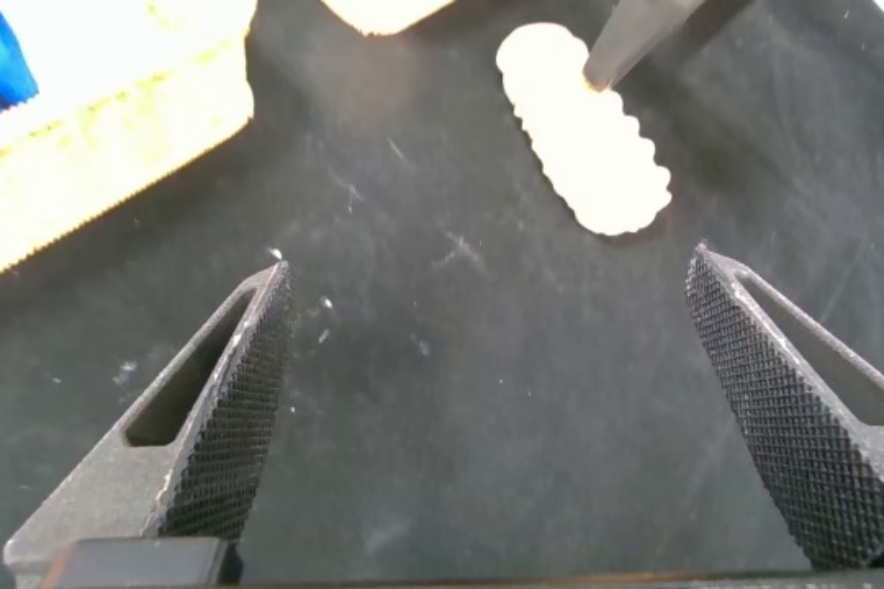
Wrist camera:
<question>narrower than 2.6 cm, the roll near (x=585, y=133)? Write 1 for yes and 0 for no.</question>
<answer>0</answer>
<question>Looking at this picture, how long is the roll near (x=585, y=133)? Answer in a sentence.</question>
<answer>It's about 15 cm long.</answer>
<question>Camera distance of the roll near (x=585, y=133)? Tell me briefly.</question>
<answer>Close to 31 cm.</answer>
